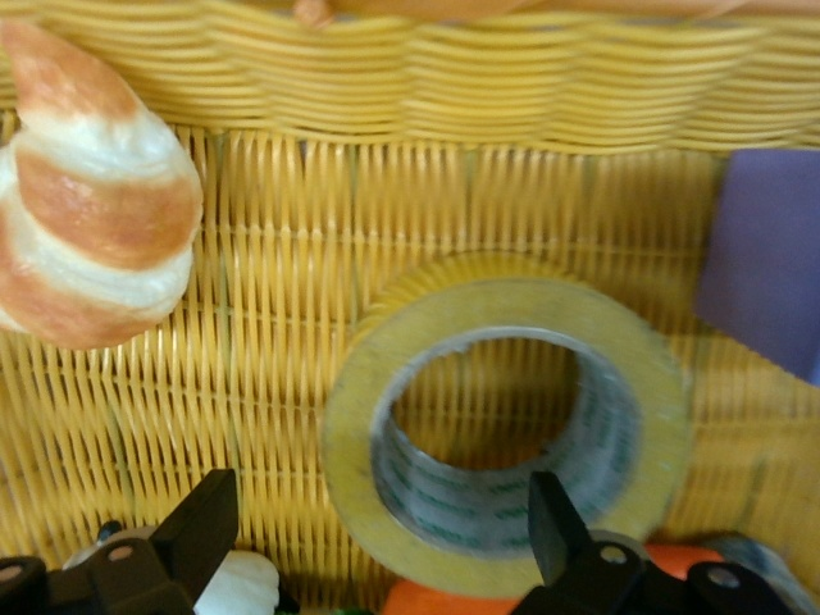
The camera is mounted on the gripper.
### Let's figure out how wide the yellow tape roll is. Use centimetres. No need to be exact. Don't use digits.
Eleven centimetres

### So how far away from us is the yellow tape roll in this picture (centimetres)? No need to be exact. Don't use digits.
Sixteen centimetres

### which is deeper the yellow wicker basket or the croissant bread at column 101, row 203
The yellow wicker basket

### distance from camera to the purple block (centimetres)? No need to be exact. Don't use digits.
Fifteen centimetres

